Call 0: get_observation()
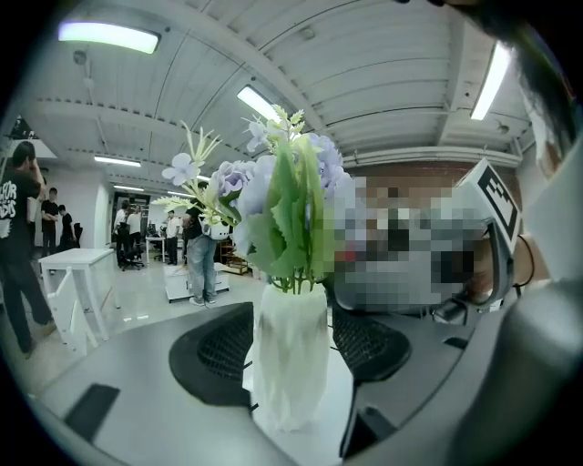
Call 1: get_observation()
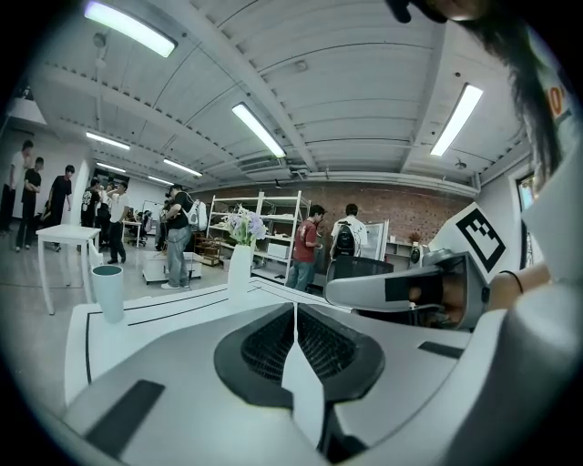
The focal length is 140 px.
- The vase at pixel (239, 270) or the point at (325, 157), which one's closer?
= vase at pixel (239, 270)
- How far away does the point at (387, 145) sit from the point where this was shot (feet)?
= 5.4
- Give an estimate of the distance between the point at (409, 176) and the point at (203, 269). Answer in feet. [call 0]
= 11.9
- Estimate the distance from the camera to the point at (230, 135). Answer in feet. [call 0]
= 7.1
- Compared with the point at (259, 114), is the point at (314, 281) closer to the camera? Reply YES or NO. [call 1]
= NO
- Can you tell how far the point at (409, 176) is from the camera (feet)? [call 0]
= 6.4
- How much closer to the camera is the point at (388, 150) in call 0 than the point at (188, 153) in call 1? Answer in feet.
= 3.6
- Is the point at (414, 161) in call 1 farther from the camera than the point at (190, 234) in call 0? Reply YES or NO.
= YES
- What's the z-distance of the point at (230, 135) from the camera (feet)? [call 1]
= 7.5
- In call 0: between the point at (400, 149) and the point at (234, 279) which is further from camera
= point at (234, 279)
